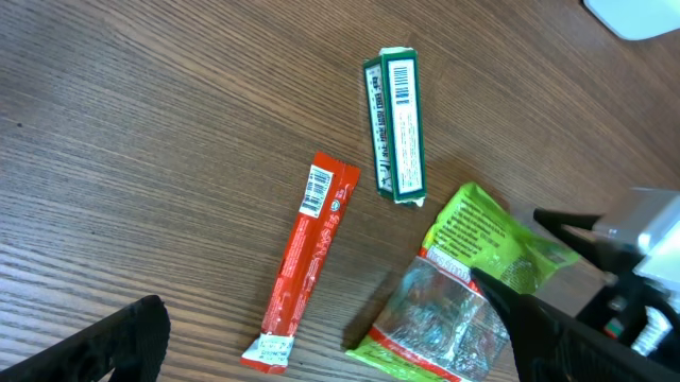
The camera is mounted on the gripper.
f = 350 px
**For point (x=142, y=108) and point (x=302, y=100), which is farther from the camera?**
point (x=302, y=100)

**How far from point (x=583, y=85) is point (x=142, y=108)?**
~366 millimetres

**How far back from the lens is point (x=583, y=85)?**
~320 millimetres

**For this image, is point (x=568, y=290) less than 200 millimetres away from the camera? Yes or no?**
no

